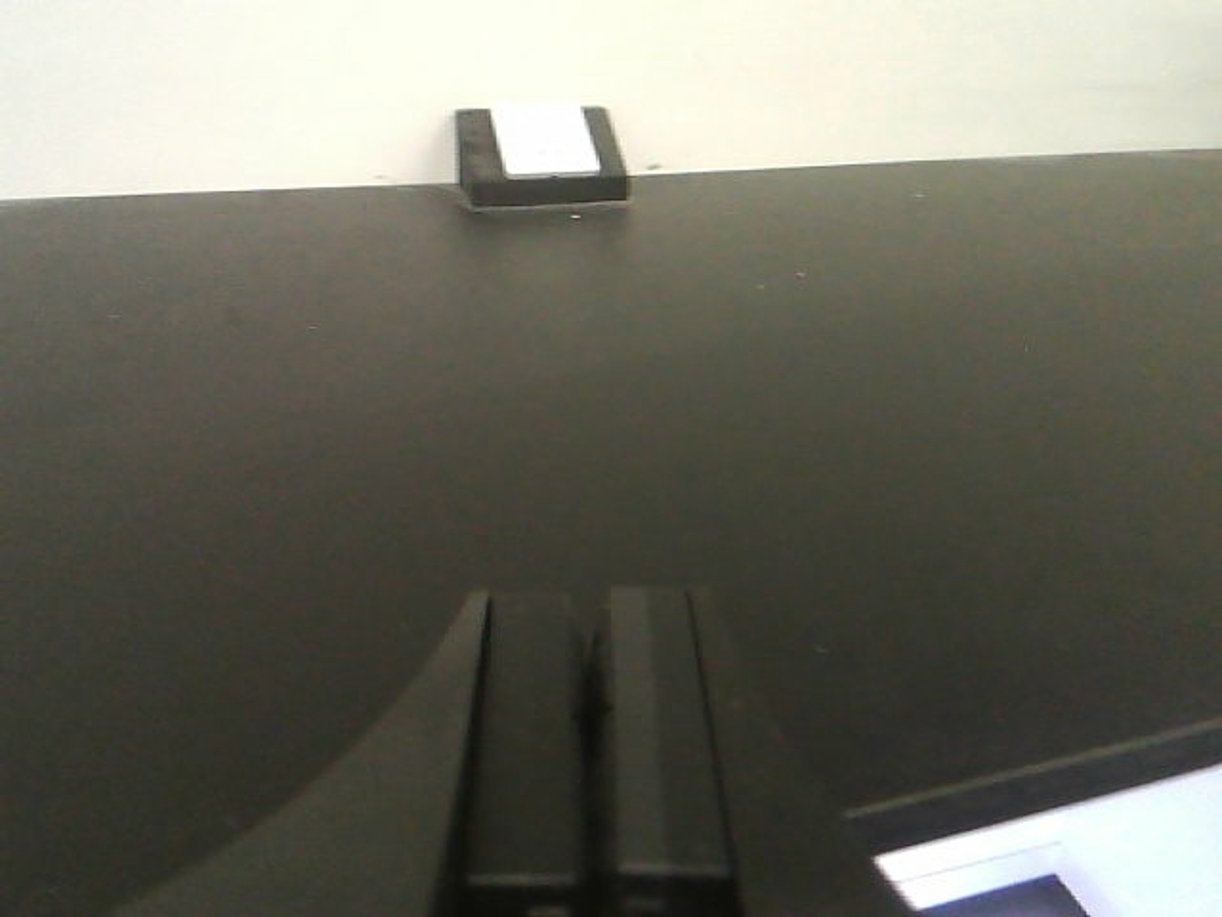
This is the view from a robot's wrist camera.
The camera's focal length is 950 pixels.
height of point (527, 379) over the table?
0.000 m
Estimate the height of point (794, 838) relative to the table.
0.177 m
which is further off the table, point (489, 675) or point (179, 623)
Point (489, 675)
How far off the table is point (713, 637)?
0.170 m
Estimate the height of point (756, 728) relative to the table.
0.172 m
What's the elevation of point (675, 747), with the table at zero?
0.173 m
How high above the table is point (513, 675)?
0.169 m
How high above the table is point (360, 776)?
0.173 m
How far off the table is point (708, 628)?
0.169 m
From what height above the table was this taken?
0.242 m
